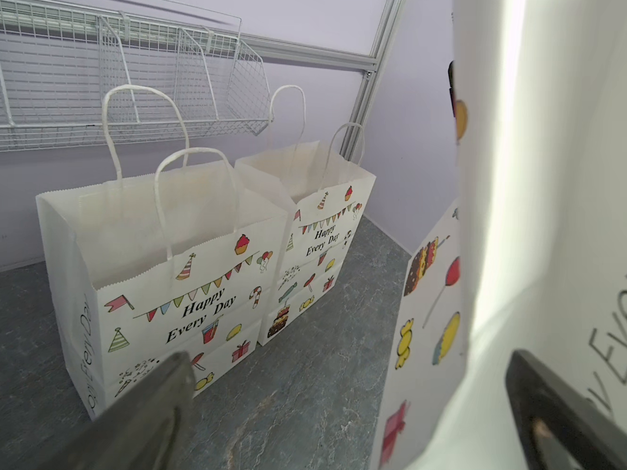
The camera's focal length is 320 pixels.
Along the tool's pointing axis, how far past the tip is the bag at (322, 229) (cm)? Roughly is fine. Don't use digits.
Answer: Thirty-eight centimetres.
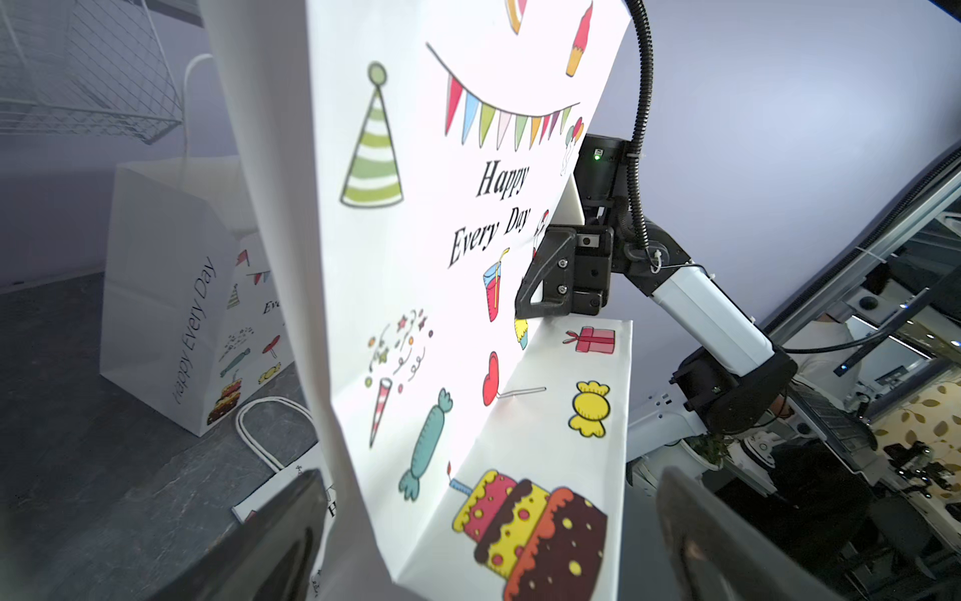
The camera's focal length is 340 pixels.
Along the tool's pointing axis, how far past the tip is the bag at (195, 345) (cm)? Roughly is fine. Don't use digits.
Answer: Twenty-four centimetres.
